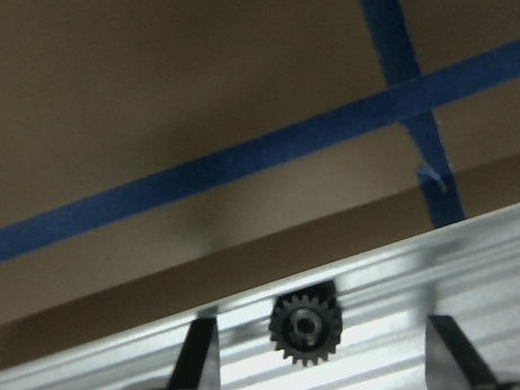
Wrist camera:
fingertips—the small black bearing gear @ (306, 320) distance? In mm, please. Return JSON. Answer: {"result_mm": 12}
